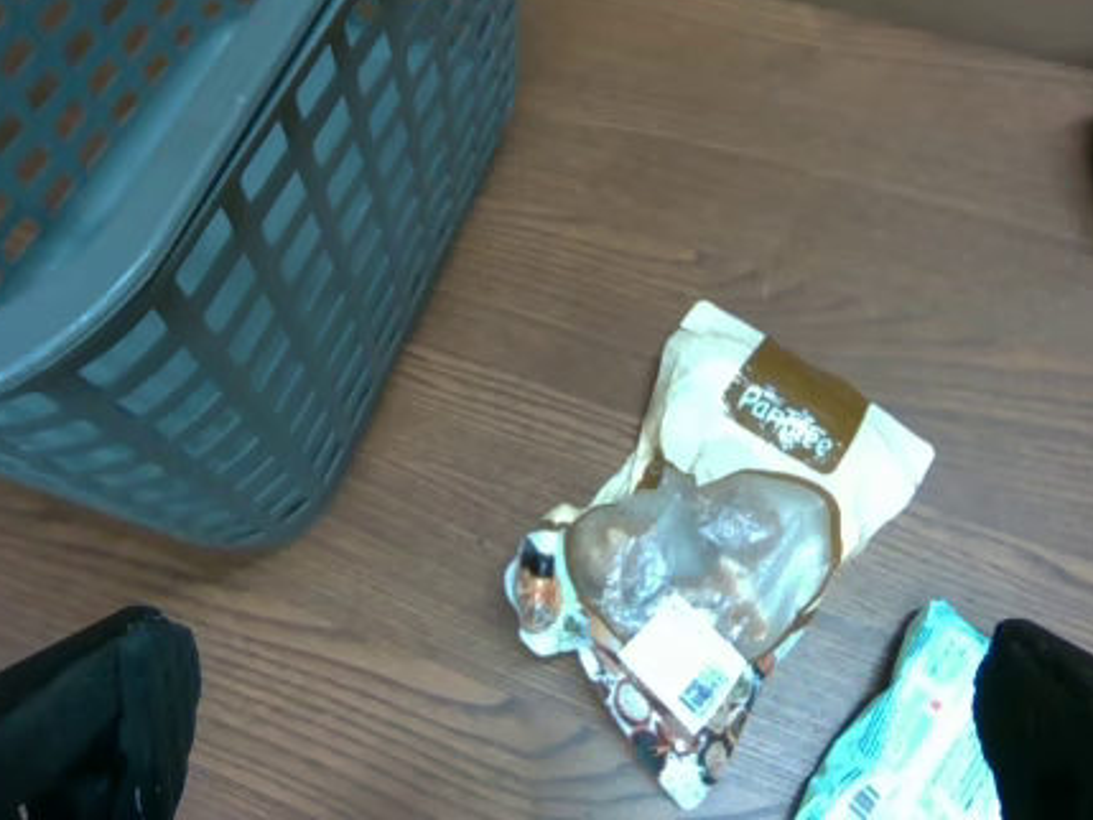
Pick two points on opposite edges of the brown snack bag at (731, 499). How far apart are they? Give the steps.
True span: about 20.7 cm
Edge pixels: (598, 694), (818, 372)
Span in pixels = sqrt((818 - 598)^2 + (694 - 372)^2) = 390 px
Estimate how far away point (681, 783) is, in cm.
37.0
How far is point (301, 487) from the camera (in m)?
0.377
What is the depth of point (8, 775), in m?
0.069
